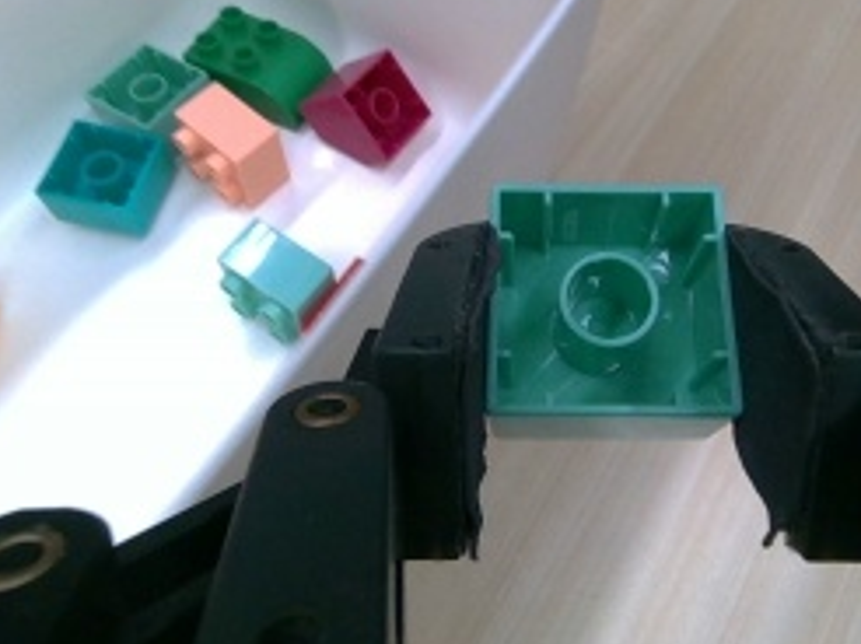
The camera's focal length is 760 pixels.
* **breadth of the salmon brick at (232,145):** 0.03 metres
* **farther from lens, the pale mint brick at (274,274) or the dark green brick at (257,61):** the dark green brick
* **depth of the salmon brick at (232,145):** 0.26 metres
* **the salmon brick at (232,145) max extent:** 0.04 metres
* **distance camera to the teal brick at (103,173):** 0.27 metres
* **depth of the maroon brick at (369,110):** 0.28 metres
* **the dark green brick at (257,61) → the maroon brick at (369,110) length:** 0.05 metres
